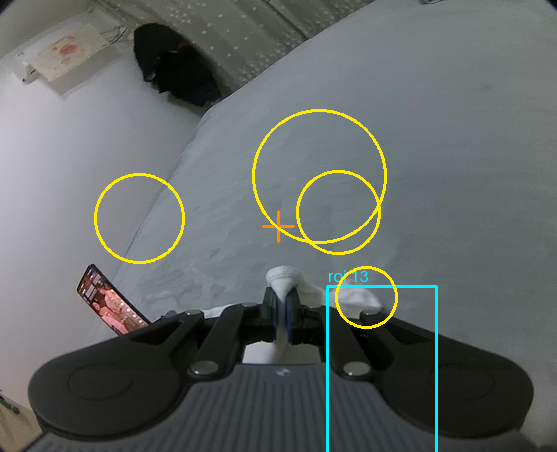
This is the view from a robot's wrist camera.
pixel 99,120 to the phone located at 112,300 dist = 1.960 m.
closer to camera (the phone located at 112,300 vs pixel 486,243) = Pixel 486,243.
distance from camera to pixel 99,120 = 1.573 m.
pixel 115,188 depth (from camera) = 1.602 m.
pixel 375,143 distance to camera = 0.297 m.
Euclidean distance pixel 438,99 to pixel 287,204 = 0.253 m.
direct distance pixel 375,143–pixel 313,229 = 0.136 m.
